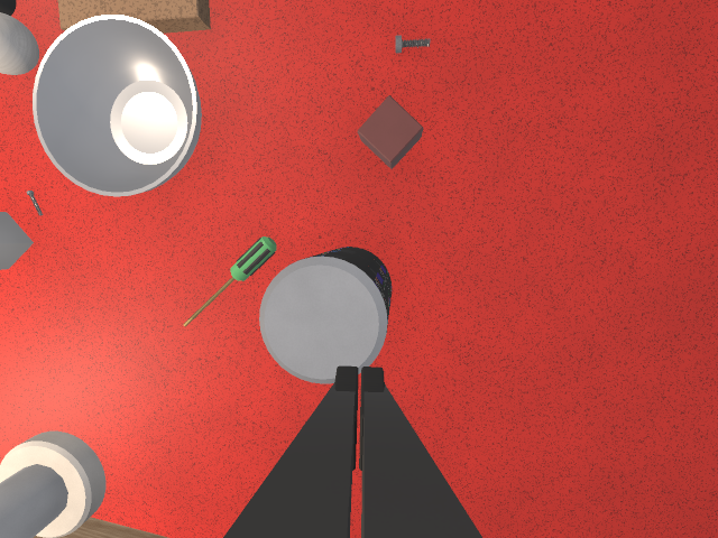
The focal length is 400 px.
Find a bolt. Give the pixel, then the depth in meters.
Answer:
(410, 43), 0.289 meters

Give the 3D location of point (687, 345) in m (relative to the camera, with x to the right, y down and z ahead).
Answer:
(0.245, 0.057, 0.297)

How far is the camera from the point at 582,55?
0.285 m

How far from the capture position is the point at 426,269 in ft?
1.022

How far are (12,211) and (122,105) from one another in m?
0.137

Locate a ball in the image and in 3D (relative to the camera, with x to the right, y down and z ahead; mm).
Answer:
(16,47), at (-255, -165, 297)

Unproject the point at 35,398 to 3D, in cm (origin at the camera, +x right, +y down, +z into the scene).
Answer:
(-29.1, 11.7, 35.8)

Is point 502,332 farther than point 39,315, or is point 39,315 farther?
point 39,315

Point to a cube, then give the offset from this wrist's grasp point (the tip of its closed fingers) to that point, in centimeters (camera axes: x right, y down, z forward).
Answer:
[390, 132], offset (2.2, -13.0, 15.2)

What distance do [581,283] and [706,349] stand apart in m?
0.103

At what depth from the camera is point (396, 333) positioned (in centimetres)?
31.9

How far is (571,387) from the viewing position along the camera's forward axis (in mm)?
309

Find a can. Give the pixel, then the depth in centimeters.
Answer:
[327,313], 19.7 centimeters

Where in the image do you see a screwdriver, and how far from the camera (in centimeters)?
(245,267), 31.0 centimeters

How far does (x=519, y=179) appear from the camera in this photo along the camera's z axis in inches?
11.72

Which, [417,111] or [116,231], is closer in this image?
[417,111]

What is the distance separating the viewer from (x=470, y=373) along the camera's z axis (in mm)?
316

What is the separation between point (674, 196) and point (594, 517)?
25.5cm

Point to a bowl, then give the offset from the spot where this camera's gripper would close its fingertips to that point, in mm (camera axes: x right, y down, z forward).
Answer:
[116,105], offset (-195, -167, 199)

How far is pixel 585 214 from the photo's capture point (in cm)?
29.6

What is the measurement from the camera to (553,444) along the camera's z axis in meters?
0.315

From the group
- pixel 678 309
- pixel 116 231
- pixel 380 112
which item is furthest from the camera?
pixel 116 231

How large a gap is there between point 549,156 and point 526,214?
4.5 centimetres
